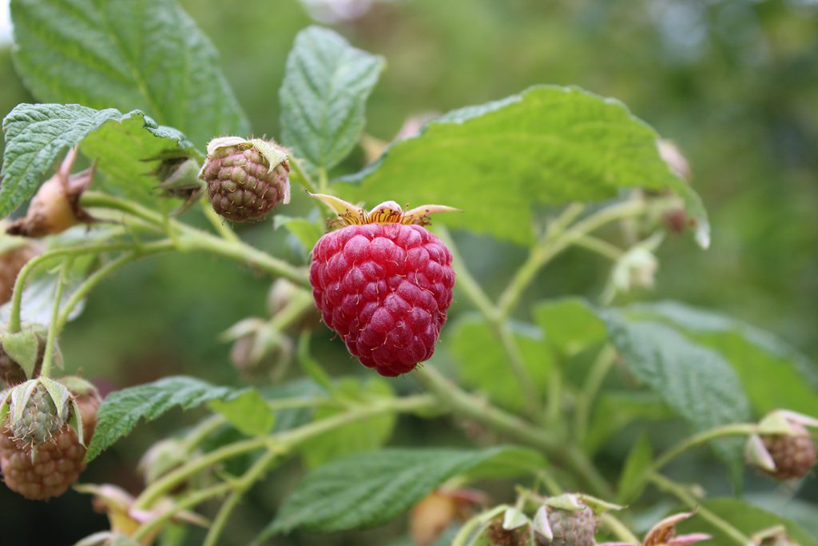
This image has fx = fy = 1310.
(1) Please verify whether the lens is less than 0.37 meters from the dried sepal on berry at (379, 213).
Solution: Yes.
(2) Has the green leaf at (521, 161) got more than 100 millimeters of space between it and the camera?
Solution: Yes.
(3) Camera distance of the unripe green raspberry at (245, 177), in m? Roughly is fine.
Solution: Approx. 0.17 meters.
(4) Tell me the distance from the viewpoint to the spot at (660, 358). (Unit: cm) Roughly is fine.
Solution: Approx. 23 centimeters.
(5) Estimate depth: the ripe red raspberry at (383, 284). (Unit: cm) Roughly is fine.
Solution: Approx. 18 centimeters.
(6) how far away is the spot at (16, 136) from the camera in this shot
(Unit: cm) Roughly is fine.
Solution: Approx. 17 centimeters.
